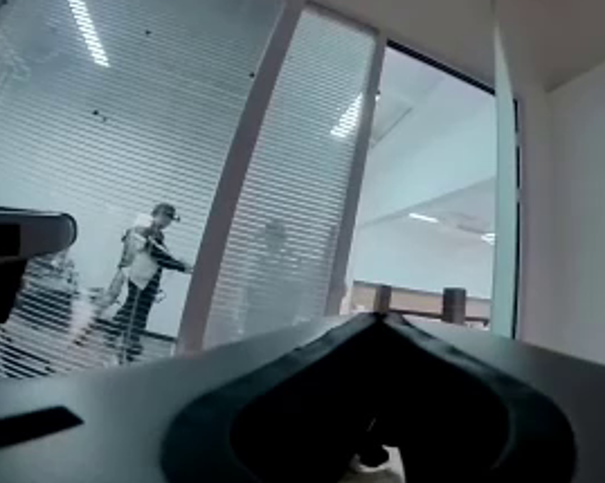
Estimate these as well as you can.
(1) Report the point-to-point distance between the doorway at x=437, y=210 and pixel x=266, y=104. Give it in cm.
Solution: 86
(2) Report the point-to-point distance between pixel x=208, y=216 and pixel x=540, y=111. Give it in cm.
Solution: 193
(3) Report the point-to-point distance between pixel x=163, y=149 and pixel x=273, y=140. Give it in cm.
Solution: 39
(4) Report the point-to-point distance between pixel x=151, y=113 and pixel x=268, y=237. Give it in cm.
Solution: 60
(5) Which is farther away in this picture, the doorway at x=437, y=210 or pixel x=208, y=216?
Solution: doorway at x=437, y=210
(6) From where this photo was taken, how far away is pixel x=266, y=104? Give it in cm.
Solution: 124
